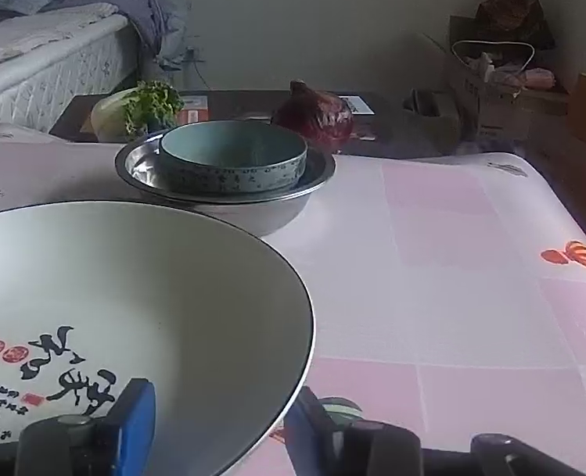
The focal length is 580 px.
point (41, 37) distance from lens	100.7 centimeters
point (91, 230) distance from lens	20.9 centimeters
point (48, 459) distance from lens	7.5 centimeters
point (182, 116) distance from lens	87.0 centimeters
point (316, 379) distance from lens	30.8 centimeters
